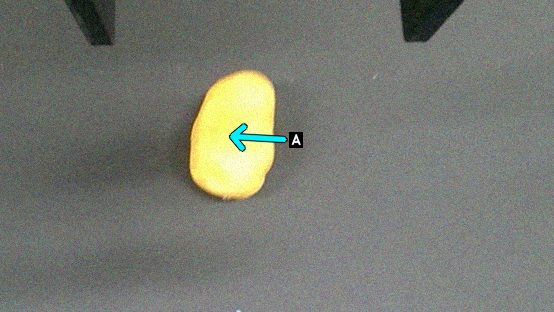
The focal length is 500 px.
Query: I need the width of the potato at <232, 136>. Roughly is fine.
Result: 6 cm
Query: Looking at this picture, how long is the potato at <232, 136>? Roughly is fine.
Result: 9 cm
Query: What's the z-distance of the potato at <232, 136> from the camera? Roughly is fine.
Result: 34 cm
